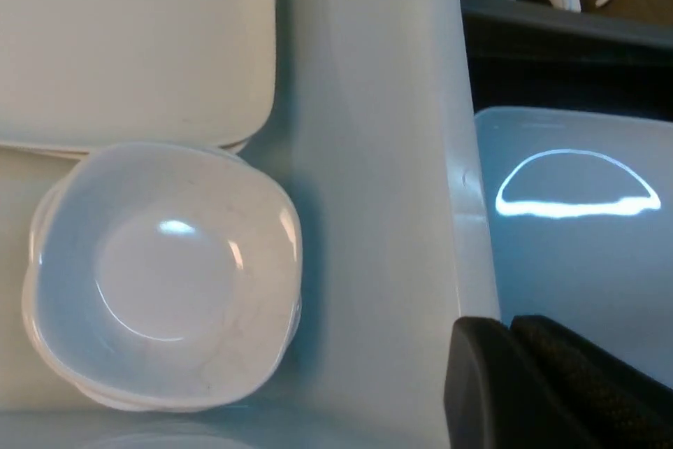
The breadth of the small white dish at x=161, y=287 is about 12.6 centimeters.
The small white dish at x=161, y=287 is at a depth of 31.6 centimeters.
